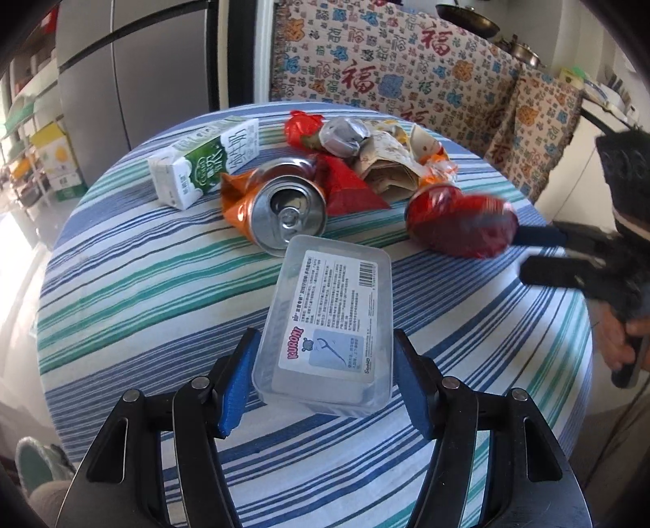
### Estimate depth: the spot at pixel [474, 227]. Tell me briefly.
The z-distance from the camera to the spot at pixel [474, 227] is 0.161 metres.

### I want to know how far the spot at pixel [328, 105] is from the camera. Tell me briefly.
Measured from the camera, the spot at pixel [328, 105] is 0.416 metres away.

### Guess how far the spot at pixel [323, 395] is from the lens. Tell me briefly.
Relative to the camera, the spot at pixel [323, 395] sits at a depth of 0.101 metres.

